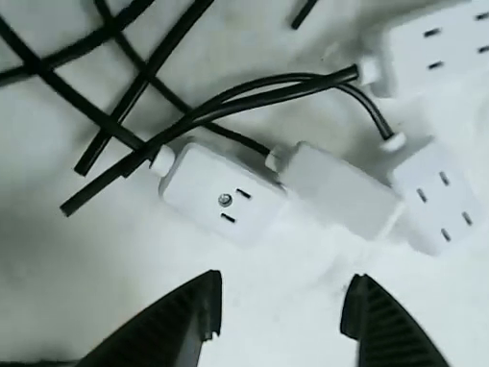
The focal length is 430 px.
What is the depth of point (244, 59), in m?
0.18
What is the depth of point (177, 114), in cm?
18.2
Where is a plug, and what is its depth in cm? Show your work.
Position in the image: (235, 202)
Edges: (156, 159), (272, 221)
Span in pixels = √((272 − 156)² + (221 − 159)²) = 132 px
True span ≈ 5.3 cm
Depth = focal length × true span / span in pixels = 430 × 5.3 / 132 = 17.3 cm
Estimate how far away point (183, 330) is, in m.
0.11
